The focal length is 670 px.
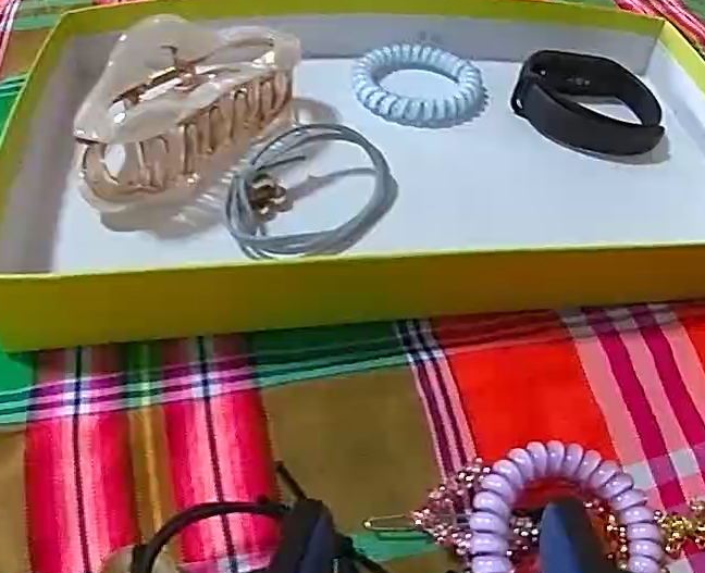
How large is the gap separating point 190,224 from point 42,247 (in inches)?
2.00

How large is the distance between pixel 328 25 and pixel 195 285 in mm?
156

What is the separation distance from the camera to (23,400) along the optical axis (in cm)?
17.0

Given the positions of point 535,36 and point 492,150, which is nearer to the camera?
point 492,150

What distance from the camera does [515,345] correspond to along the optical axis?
0.192 m

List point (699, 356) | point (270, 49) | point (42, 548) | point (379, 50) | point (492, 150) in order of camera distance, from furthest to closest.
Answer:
point (379, 50) → point (492, 150) → point (270, 49) → point (699, 356) → point (42, 548)

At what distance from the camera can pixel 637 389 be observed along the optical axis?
187mm

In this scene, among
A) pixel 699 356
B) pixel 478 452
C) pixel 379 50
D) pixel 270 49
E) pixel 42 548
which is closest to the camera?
pixel 42 548

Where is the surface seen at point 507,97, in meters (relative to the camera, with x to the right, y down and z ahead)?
(0.064, -0.082, 0.273)

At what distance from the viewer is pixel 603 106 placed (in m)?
0.279

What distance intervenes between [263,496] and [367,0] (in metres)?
0.208

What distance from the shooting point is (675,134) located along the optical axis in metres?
0.274

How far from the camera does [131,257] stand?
0.669 ft

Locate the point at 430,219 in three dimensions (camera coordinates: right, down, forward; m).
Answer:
(0.026, -0.023, 0.222)

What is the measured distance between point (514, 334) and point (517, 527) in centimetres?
6.4

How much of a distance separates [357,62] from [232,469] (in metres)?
0.187

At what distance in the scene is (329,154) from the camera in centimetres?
23.9

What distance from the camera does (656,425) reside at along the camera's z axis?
180 mm

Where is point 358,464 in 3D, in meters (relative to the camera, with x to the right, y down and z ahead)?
(0.001, 0.045, 0.166)

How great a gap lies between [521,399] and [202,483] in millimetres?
90

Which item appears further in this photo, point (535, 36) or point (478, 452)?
point (535, 36)

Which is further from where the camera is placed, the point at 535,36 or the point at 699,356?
the point at 535,36

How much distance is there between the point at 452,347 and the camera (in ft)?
0.626
